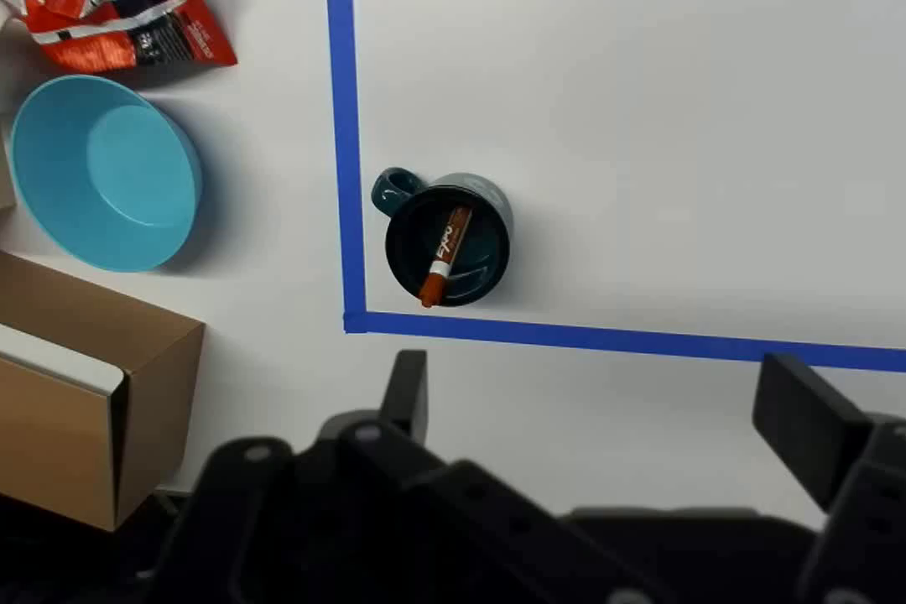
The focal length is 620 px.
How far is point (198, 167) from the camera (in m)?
0.587
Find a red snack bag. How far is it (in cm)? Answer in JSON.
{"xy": [138, 32], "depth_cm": 50.6}
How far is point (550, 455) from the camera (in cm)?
68.0
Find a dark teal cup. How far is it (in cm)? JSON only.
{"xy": [419, 204], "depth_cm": 50.0}
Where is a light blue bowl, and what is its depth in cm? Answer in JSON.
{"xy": [105, 166], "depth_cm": 61.6}
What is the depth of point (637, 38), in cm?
50.9
